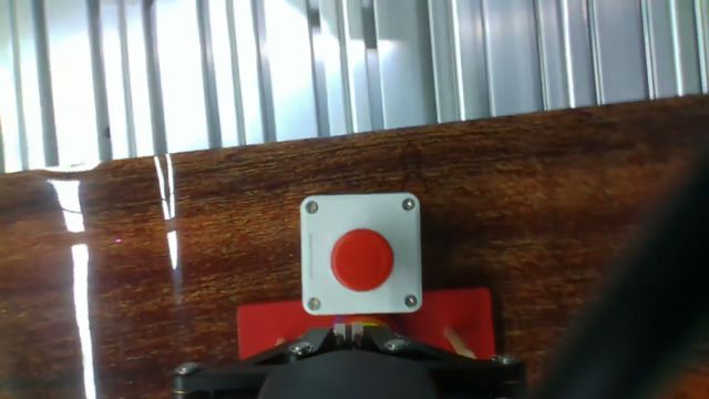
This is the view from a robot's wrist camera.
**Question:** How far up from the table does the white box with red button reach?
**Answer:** 9.8 cm.

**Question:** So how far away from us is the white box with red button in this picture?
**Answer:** 27.0 cm.

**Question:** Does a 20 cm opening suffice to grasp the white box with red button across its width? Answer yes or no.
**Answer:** Yes.

